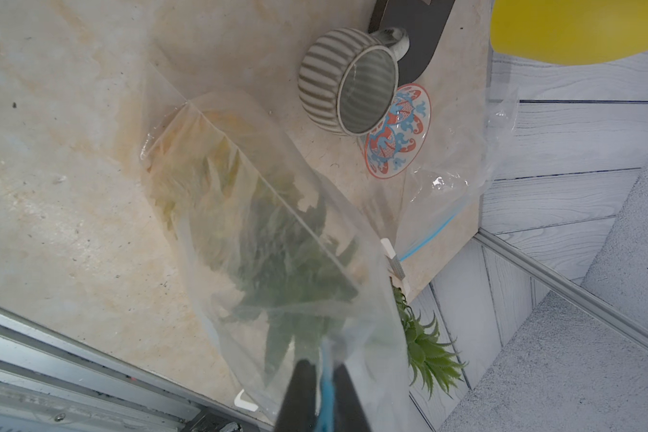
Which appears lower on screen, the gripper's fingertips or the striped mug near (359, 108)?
the gripper's fingertips
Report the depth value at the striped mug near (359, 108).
~13.9 inches
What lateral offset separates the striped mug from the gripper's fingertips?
2.1 inches right
